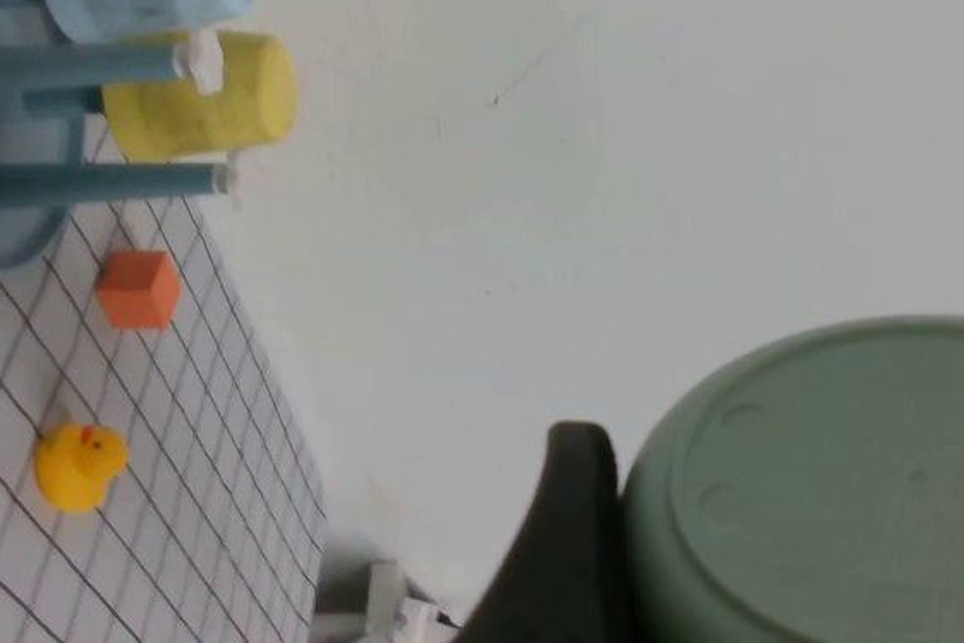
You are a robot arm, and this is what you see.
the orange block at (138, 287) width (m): 0.052
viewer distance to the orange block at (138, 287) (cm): 64.3
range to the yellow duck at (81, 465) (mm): 570
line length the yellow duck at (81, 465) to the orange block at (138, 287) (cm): 11.8
